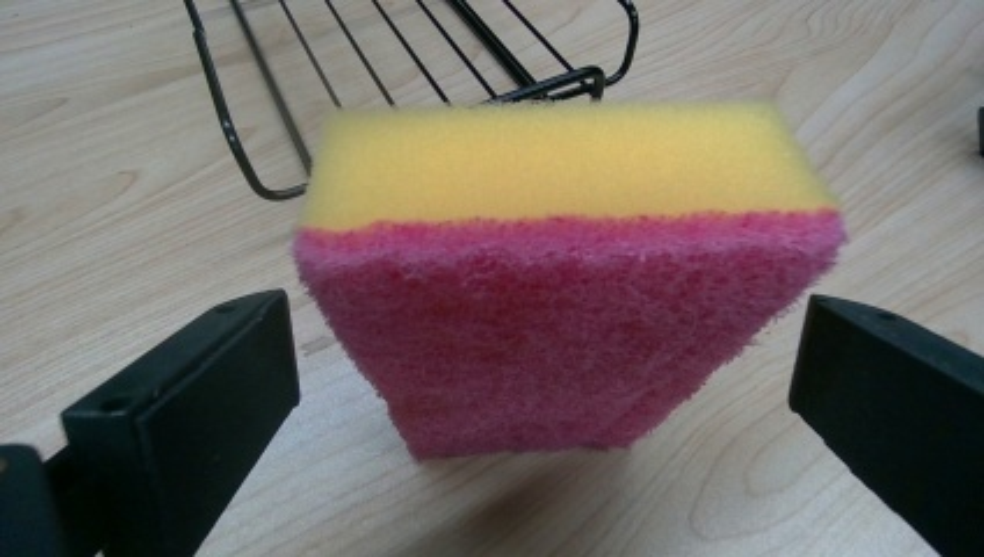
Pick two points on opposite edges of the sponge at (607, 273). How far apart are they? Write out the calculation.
Actual span ≈ 6.5 cm
Edges: (309, 291), (833, 260)
Span in pixels = sqrt((833 - 309)^2 + (291 - 260)^2) = 525 px
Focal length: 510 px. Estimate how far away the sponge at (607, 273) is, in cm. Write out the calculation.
Distance = focal length * actual span / span in pixels = 510 * 6.5 / 525 = 6.3 cm
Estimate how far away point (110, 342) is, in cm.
17.0
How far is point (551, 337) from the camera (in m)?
0.078
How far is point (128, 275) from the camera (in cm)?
18.4
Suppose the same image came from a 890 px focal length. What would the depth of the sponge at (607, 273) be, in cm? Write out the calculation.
Distance = focal length * actual span / span in pixels = 890 * 6.5 / 525 = 11.0 cm
